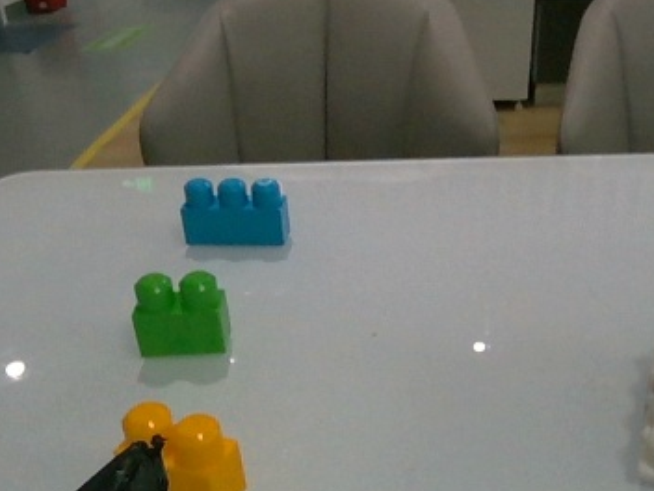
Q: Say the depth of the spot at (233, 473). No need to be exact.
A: Roughly 42 centimetres.
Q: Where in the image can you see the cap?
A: I can't find the cap in this picture.
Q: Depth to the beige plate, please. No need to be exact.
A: I can't spot any beige plate.
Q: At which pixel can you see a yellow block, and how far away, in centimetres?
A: (184, 460), 40 centimetres
